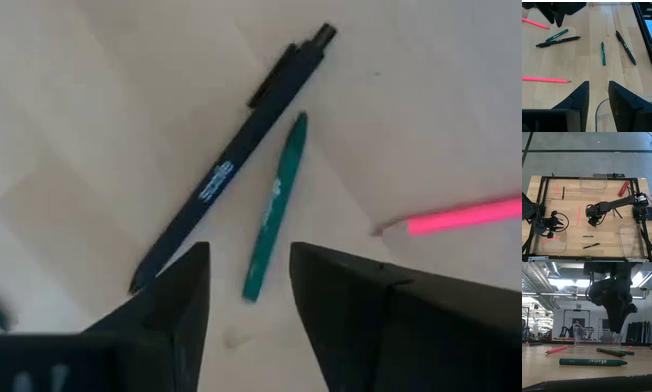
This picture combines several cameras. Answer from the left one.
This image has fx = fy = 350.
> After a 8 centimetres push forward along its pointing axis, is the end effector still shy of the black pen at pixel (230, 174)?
no
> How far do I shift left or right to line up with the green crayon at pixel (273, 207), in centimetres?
1.2 right
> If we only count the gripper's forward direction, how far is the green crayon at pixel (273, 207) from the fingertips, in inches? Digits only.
2.1
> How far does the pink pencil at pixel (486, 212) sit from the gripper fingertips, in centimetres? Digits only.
11.5
